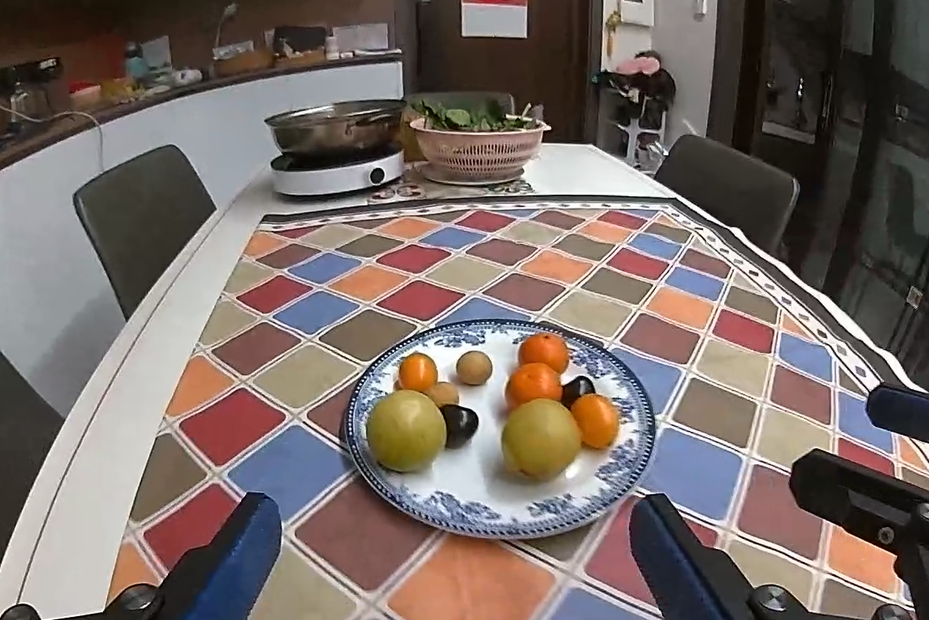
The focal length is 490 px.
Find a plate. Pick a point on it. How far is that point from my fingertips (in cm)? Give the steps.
Where the fingertips would meet: pixel (454, 493), depth ~ 13.1 cm
Plate: pixel (467, 495), depth ~ 28.5 cm
Ahead = object depth - fingertip depth = 28.5 - 13.1 = 15.4 cm
Right of the fingertips ~ 0.7 cm
Down from the fingertips ~ 4.2 cm
Total distance = sqrt(ahead**2 + right**2 + down**2) = sqrt(15.4**2 + 0.7**2 + 4.2**2) = 16.0 cm
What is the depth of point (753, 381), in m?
0.377
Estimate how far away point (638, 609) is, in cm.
22.5
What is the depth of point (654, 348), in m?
0.416
